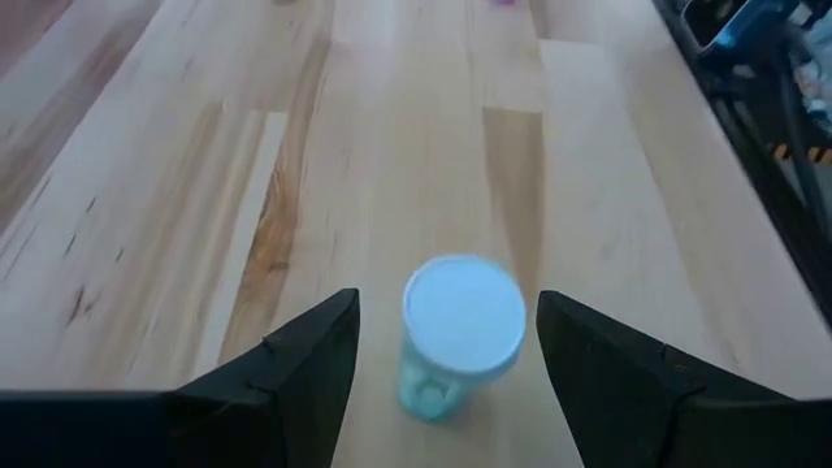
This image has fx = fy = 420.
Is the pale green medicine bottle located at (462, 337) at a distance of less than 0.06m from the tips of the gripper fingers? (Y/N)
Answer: Y
